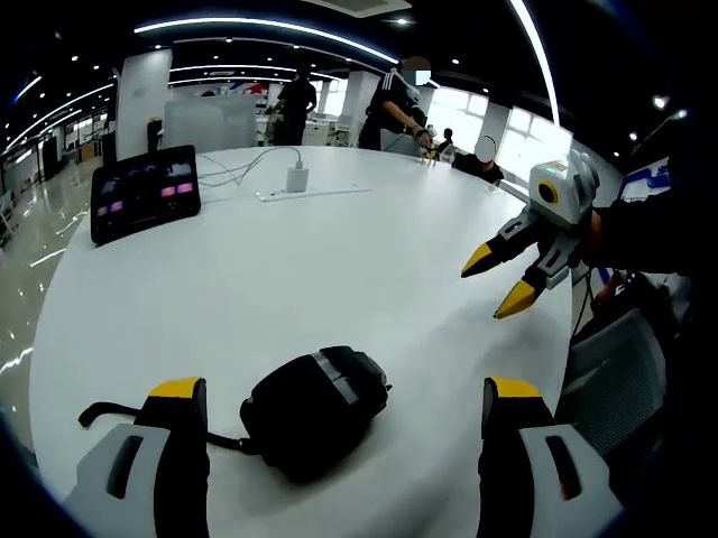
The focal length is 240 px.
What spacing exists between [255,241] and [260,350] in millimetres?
187

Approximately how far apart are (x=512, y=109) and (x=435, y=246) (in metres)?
5.606

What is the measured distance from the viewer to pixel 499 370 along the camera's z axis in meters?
0.229

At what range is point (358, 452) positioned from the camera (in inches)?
5.84

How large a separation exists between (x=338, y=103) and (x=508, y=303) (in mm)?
6677

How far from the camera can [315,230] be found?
0.392 metres

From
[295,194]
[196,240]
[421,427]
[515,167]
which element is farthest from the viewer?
[515,167]

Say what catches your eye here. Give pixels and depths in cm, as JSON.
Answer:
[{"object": "tape measure", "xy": [318, 410], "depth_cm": 9.1}]

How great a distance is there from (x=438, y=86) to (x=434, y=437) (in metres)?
6.909

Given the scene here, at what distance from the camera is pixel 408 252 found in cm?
39.7

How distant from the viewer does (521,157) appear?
3.677 metres

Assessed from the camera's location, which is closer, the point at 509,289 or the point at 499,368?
the point at 499,368

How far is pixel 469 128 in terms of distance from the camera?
4316mm

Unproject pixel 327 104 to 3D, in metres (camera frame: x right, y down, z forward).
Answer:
(-0.707, -4.583, 5.247)

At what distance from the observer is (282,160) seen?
754 millimetres

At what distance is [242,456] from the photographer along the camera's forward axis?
0.117 m

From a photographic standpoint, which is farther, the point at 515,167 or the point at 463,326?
the point at 515,167

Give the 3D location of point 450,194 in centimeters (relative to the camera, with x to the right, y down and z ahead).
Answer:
(38.2, -31.1, 84.3)
